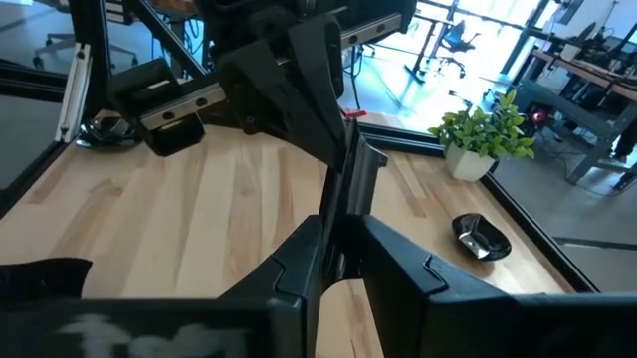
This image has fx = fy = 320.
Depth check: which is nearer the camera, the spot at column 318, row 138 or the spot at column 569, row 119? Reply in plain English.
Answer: the spot at column 318, row 138
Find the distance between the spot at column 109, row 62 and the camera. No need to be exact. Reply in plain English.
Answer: 0.5 m, roughly.
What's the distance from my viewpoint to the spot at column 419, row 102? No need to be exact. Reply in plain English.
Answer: Close to 3.4 m.
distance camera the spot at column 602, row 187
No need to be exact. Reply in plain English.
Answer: It's roughly 2.9 m from the lens.
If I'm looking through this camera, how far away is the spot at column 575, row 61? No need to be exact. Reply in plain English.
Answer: Looks like 3.0 m.
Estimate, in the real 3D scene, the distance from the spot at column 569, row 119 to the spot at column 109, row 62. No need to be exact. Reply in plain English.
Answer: Roughly 3.8 m in a straight line.
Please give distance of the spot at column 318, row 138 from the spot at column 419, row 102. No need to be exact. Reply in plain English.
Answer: Roughly 3.5 m in a straight line.
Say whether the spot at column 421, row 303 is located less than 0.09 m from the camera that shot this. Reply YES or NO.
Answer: YES.
